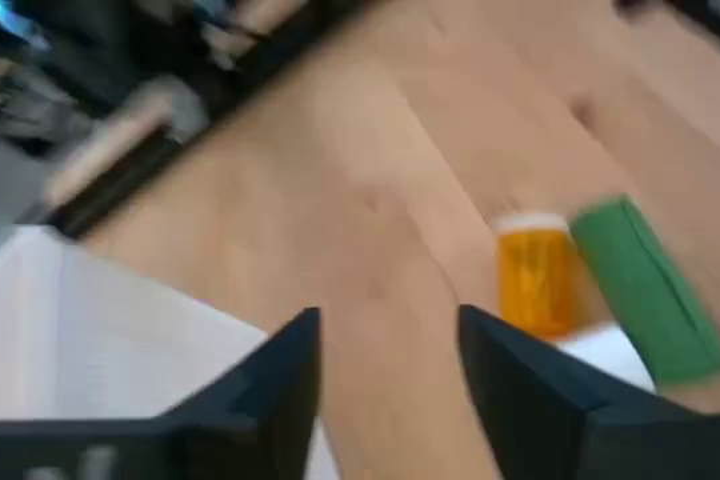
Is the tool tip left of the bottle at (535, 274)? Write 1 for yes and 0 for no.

1

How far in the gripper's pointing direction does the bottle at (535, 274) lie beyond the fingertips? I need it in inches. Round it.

6

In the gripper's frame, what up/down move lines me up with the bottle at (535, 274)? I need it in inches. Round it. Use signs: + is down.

2

